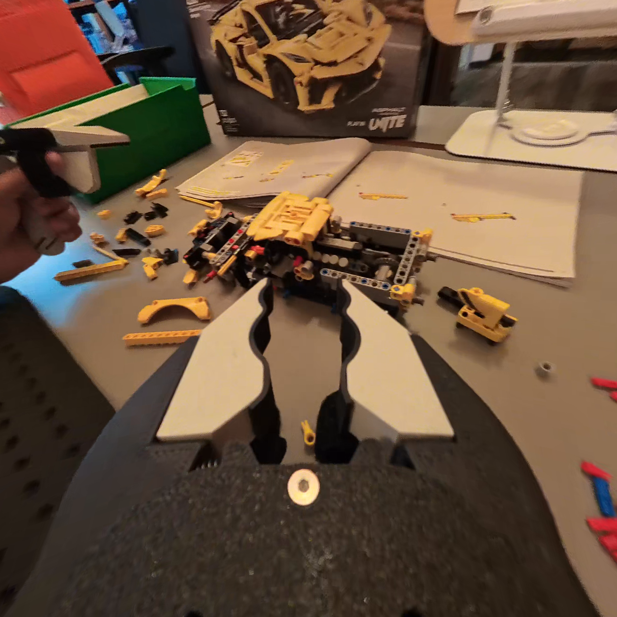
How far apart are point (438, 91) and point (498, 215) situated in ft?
7.53

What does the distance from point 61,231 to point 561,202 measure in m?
0.55

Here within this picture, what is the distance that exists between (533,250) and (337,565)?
297 millimetres

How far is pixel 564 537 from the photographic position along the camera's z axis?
0.413 feet

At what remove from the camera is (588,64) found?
90.47 inches

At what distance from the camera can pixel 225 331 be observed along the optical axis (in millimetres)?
95

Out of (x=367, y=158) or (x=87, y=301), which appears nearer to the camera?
(x=87, y=301)

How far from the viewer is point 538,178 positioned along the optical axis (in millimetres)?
302

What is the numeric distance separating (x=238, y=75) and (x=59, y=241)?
1.335 ft

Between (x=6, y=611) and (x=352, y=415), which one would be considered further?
(x=6, y=611)

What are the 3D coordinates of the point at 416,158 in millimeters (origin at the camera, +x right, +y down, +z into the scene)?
(154, -214, 368)

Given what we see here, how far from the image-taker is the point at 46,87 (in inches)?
27.58

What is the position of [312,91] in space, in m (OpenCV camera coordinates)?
(0.007, -0.358, 0.428)

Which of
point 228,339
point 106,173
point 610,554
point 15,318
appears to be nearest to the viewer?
point 228,339

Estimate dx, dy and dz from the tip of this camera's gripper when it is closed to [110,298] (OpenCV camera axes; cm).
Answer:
(-21.8, 0.4, 13.4)

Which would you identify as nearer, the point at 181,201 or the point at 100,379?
the point at 100,379

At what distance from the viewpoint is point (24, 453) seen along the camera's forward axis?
6.70 inches

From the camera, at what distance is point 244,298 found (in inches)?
4.53

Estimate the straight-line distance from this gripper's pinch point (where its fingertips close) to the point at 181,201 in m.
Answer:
0.35

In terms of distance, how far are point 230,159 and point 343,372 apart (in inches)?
20.21

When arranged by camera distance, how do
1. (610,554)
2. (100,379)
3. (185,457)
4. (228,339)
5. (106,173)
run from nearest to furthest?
(185,457), (228,339), (610,554), (100,379), (106,173)

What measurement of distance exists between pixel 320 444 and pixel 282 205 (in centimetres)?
19.2

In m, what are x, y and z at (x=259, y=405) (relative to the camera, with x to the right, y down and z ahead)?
(-0.013, 0.026, 0.070)

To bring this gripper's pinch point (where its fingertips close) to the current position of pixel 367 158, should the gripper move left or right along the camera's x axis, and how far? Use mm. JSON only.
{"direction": "right", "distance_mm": 90}

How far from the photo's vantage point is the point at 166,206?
401mm

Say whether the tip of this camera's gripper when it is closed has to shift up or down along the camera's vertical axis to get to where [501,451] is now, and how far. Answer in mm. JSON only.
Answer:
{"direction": "down", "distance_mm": 48}

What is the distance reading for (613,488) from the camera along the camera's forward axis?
0.13m
